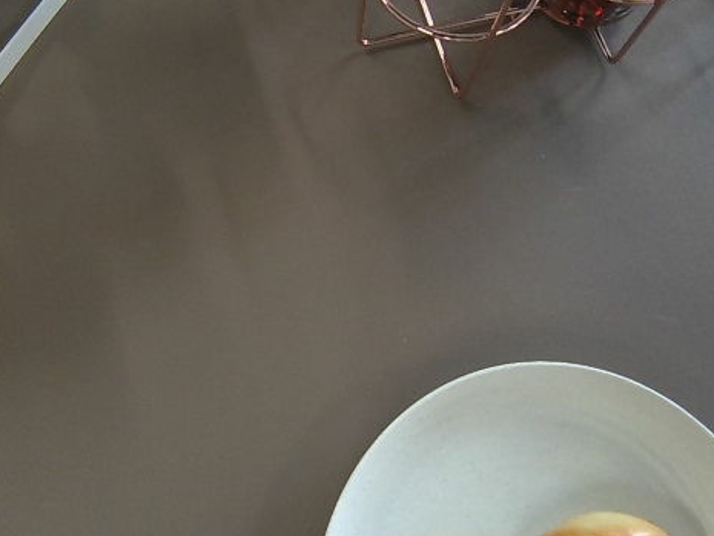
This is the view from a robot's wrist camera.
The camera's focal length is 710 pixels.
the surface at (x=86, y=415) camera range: 32.1 centimeters
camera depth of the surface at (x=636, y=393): 32.0 centimeters
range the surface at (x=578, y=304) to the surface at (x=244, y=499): 18.3 centimeters
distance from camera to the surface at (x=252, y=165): 36.1 centimeters
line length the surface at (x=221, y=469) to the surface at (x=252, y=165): 14.8 centimeters
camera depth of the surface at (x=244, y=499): 31.8 centimeters
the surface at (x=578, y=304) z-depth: 35.6 centimeters
